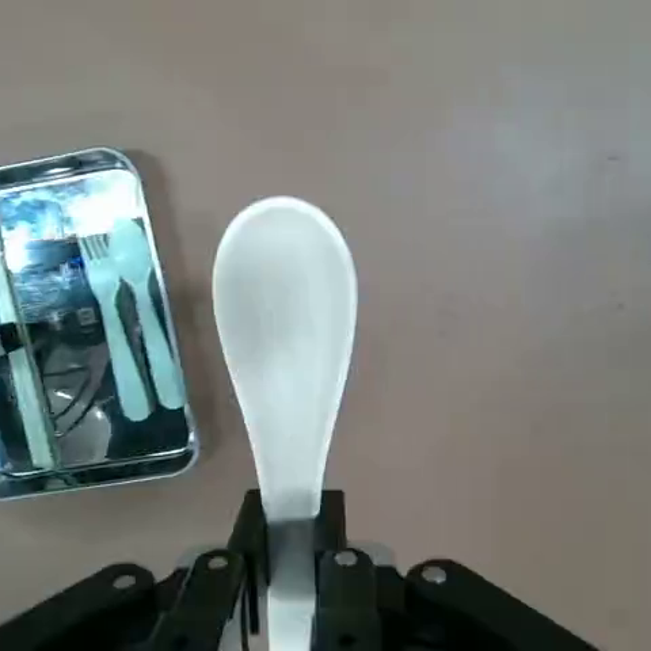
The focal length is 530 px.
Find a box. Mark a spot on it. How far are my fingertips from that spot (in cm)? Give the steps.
Where the fingertips would meet: at (298, 511), depth ≈ 15.6 cm
Box: at (27, 168), depth ≈ 39.8 cm
Ahead = object depth - fingertip depth = 39.8 - 15.6 = 24.2 cm
Right of the fingertips ≈ -22.0 cm
Down from the fingertips ≈ -17.6 cm
Straight-line distance = √(ahead² + right² + down²) = √(24.2² + (-22.0)² + (-17.6)²) = 37.1 cm
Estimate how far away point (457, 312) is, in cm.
41.7
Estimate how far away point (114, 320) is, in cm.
42.4
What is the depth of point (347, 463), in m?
0.445
